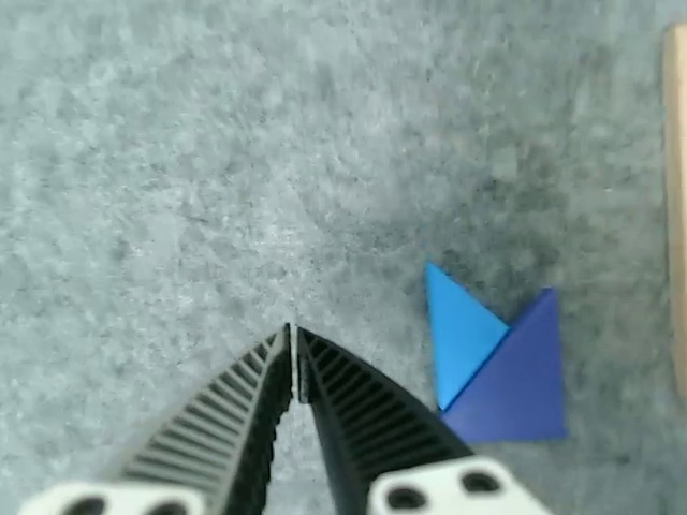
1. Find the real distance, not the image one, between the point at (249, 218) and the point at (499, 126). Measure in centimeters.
About 9.1 centimeters.
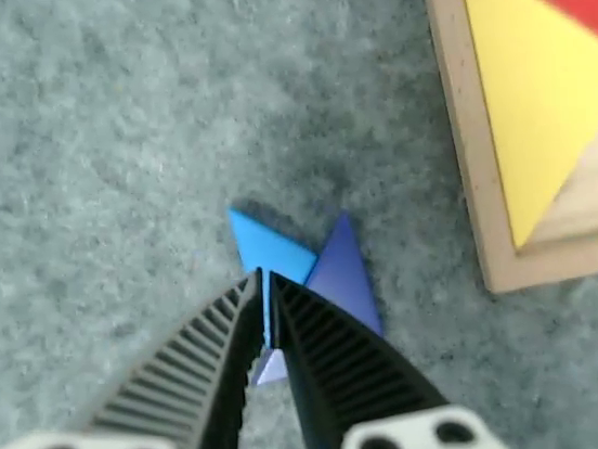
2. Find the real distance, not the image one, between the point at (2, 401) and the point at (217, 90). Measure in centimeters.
About 13.9 centimeters.
